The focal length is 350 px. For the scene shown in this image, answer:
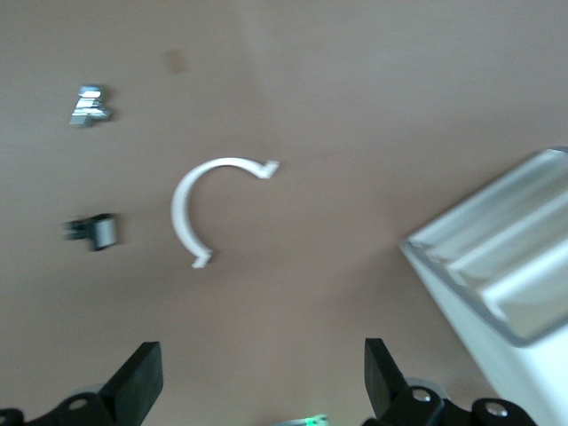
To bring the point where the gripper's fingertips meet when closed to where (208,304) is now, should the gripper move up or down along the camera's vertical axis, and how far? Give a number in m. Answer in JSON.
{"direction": "down", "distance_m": 0.082}

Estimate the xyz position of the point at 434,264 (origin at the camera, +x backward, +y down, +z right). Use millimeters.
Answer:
(-459, 63, 198)

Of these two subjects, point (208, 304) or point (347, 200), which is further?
point (208, 304)

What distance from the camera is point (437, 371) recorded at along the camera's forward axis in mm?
622

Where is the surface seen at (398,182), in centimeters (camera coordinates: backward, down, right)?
(-52.7, -5.3, 17.2)

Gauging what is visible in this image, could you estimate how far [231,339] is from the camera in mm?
584

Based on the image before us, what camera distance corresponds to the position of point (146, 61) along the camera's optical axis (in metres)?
0.467

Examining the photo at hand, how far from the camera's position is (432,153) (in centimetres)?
51.9

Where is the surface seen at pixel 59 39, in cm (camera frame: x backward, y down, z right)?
(-45.4, -23.6, -30.3)

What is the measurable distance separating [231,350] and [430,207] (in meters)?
0.407

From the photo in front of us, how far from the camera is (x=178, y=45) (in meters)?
0.463

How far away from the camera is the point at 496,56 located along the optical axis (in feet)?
1.597

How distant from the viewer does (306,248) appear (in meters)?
0.549

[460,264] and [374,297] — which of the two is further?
[374,297]

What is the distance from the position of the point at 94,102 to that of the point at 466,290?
52.8 centimetres

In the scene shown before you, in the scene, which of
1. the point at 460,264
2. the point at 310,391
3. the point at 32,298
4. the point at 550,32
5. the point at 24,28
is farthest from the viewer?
the point at 310,391

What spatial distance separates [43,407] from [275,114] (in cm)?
64.0

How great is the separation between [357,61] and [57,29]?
15.92 inches

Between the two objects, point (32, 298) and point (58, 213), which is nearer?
point (58, 213)

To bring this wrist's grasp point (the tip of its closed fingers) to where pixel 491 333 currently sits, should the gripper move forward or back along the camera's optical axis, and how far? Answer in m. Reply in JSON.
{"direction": "forward", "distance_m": 0.169}

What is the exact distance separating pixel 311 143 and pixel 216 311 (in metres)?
0.313

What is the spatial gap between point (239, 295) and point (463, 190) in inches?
15.52

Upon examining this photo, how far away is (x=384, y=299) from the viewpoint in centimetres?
57.9

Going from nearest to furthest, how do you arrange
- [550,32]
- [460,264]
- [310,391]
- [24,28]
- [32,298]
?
[460,264] → [24,28] → [550,32] → [32,298] → [310,391]

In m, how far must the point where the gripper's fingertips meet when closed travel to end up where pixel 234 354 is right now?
0.468

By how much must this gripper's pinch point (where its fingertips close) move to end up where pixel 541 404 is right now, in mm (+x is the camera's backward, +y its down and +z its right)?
(-155, 113, 248)

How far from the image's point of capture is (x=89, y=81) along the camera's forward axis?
0.469 meters
